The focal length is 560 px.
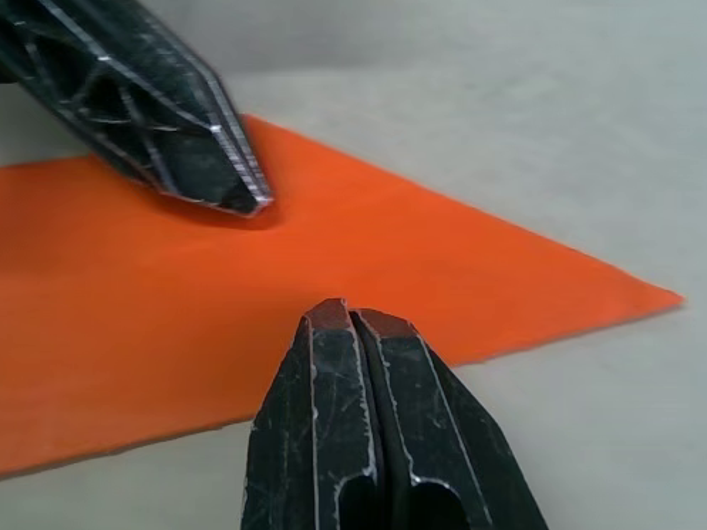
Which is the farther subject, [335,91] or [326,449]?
[335,91]

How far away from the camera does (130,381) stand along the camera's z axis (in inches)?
3.92

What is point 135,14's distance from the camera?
0.105m

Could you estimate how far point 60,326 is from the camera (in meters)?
0.103

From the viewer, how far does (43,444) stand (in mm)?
92

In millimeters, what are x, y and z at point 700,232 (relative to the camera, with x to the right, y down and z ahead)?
(70, -7, 116)

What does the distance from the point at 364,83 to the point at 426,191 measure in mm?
35

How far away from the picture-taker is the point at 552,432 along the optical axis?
9.6 cm

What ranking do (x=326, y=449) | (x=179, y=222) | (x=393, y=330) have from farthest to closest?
(x=179, y=222) → (x=393, y=330) → (x=326, y=449)

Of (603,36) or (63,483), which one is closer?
(63,483)

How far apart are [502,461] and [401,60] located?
10.6 cm

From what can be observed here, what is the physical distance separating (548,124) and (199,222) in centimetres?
8.2

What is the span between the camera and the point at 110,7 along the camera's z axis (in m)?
0.102

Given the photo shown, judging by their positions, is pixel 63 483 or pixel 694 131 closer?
pixel 63 483

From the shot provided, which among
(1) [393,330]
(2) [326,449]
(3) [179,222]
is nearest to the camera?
(2) [326,449]

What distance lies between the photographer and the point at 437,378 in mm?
74

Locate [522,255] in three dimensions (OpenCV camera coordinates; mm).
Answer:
(33, -2, 113)

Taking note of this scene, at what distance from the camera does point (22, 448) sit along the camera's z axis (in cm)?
9.1

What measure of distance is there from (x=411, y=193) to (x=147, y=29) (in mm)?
63

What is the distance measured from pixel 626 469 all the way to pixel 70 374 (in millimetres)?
97

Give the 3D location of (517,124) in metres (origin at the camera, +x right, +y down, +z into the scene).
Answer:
(0.038, -0.032, 0.130)

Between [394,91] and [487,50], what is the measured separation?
0.028 m

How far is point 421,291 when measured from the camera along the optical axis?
110 millimetres
